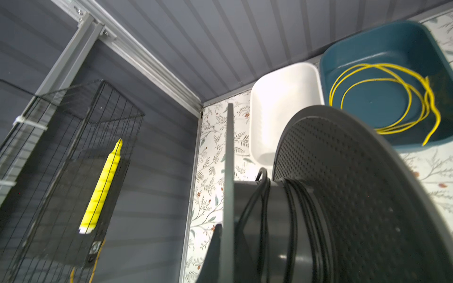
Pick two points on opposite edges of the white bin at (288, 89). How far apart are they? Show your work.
True size: about 22.0 cm
Edges: (249, 141), (313, 65)
Apparent size = sqrt((313 - 249)^2 + (141 - 65)^2) = 99 px
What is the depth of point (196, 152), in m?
0.585
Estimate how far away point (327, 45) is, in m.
0.443
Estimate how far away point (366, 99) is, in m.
0.339
